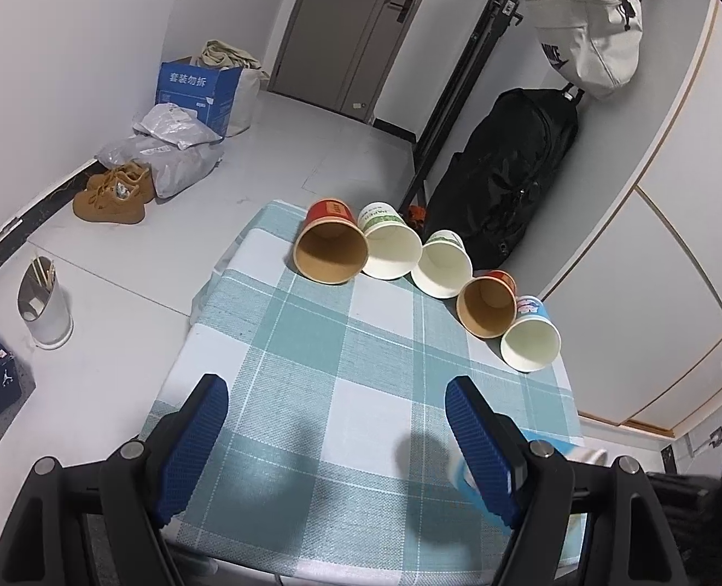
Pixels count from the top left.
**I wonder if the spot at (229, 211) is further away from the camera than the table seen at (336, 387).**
yes

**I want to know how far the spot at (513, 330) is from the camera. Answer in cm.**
34.7 centimeters.

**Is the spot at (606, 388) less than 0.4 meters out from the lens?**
no

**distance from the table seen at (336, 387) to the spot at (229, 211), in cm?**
Just about 92.9 centimeters.

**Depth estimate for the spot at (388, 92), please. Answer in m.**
Around 2.173 meters.

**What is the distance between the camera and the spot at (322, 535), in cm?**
Maybe 16.9 centimeters.

